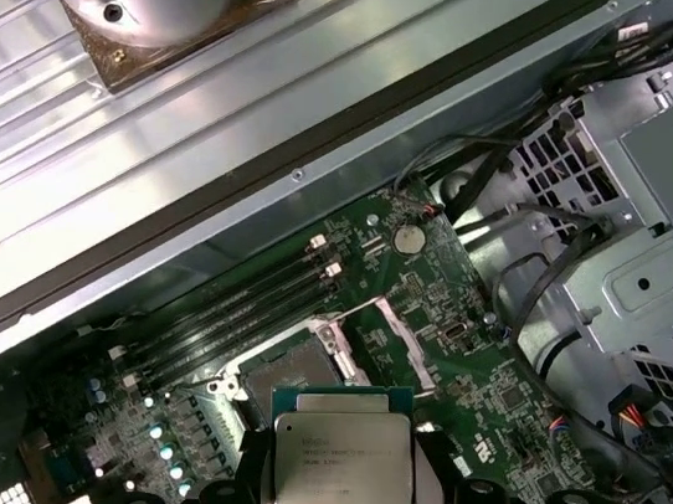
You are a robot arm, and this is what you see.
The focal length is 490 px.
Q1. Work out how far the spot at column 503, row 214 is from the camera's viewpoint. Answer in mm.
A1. 349 millimetres

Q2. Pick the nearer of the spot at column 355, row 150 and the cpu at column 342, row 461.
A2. The cpu at column 342, row 461

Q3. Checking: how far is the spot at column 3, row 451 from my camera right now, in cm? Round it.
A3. 25 centimetres

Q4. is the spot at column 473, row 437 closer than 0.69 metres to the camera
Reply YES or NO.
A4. YES

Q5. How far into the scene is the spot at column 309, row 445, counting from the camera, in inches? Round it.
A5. 6 inches

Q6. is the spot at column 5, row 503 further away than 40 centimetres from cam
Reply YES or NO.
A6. NO

